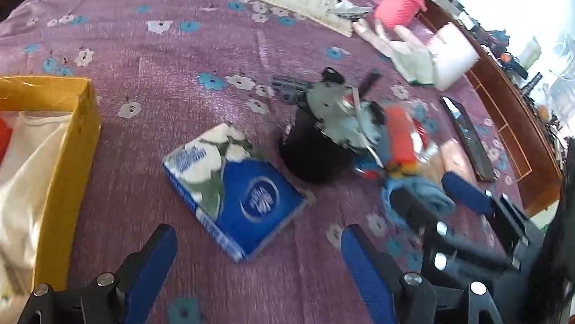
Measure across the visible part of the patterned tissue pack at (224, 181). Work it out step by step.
True span ≈ 7.3 cm
Edge pixels: (186, 143), (275, 234)
Apparent span = √((275 - 186)² + (234 - 143)²) = 127 px
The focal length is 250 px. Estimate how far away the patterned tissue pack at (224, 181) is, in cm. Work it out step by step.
Distance = focal length · true span / apparent span = 250 · 7.3 / 127 = 14.4 cm
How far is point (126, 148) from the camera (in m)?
0.157
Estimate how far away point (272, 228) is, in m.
0.133
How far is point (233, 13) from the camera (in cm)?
28.8
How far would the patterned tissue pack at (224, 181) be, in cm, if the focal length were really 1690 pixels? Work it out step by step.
Distance = focal length · true span / apparent span = 1690 · 7.3 / 127 = 97.1 cm
